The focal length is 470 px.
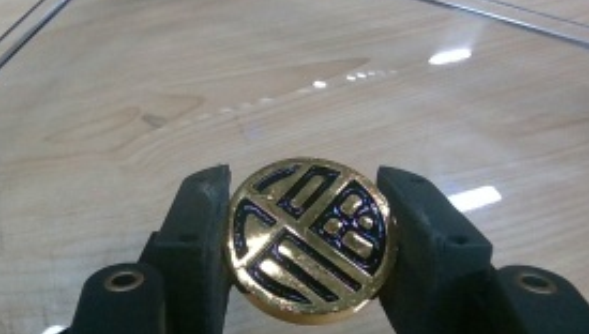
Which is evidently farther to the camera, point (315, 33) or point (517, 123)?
point (315, 33)

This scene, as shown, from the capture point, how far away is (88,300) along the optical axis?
0.206 ft

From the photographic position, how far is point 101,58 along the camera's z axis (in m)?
0.199

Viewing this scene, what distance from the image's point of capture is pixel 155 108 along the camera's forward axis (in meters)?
0.183

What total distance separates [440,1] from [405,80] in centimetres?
6.0

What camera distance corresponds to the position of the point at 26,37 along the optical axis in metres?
0.205

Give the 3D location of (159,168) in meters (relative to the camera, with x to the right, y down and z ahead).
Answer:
(-0.049, 0.000, 0.167)

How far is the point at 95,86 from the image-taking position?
0.189 m

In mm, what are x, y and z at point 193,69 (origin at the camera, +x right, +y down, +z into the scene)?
(-43, -41, 198)

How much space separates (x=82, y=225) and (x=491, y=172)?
14.6 centimetres

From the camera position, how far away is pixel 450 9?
9.11 inches

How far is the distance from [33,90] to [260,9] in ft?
0.354

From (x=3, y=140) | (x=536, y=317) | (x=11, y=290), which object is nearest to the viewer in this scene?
(x=536, y=317)

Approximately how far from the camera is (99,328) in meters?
0.058

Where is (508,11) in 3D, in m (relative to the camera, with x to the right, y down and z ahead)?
(0.101, -0.073, 0.232)

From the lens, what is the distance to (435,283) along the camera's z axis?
75 mm

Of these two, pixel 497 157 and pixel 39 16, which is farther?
pixel 39 16

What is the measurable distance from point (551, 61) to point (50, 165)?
0.212 metres

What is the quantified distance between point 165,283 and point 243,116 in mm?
118

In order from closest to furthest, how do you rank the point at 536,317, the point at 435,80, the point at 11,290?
the point at 536,317 → the point at 11,290 → the point at 435,80

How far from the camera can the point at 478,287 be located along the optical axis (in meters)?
0.075

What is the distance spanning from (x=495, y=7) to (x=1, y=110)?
0.227 m

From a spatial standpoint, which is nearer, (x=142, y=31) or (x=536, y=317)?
(x=536, y=317)
